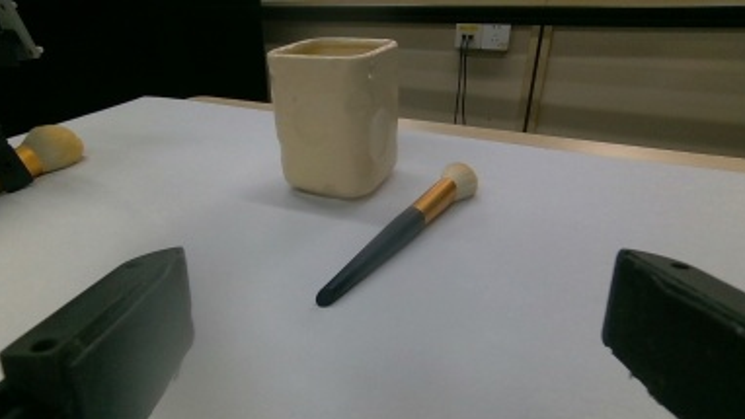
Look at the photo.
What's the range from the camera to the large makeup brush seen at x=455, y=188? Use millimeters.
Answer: around 315 millimeters
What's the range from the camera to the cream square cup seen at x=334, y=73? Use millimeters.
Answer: around 281 millimeters
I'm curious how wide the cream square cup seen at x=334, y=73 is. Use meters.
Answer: around 0.094 meters
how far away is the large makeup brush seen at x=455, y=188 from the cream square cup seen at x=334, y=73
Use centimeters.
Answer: around 11.9 centimeters
